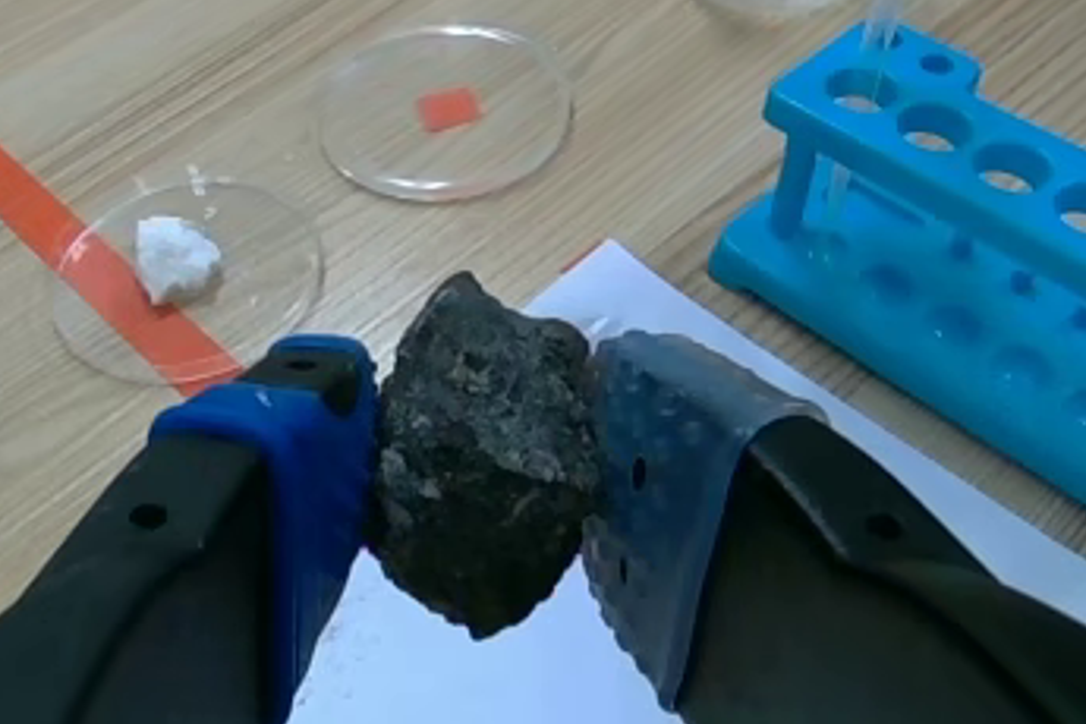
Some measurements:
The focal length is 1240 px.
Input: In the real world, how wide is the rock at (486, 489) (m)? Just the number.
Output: 0.026
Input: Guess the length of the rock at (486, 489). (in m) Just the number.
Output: 0.037
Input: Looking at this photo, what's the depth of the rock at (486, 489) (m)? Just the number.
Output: 0.138
